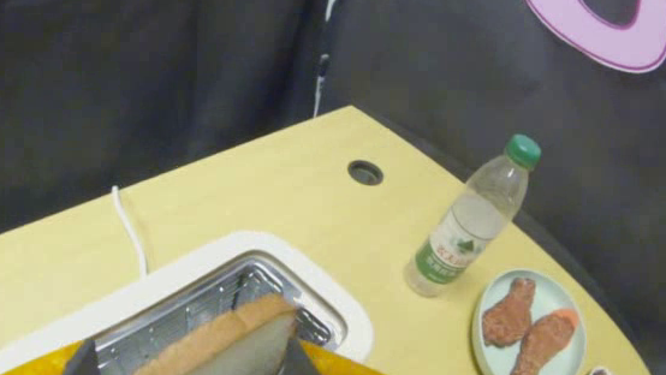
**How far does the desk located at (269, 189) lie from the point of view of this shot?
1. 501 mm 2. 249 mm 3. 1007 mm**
1.

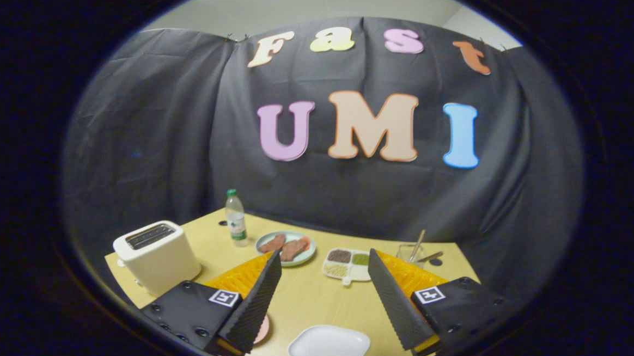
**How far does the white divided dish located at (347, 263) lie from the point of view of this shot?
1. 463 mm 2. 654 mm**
1.

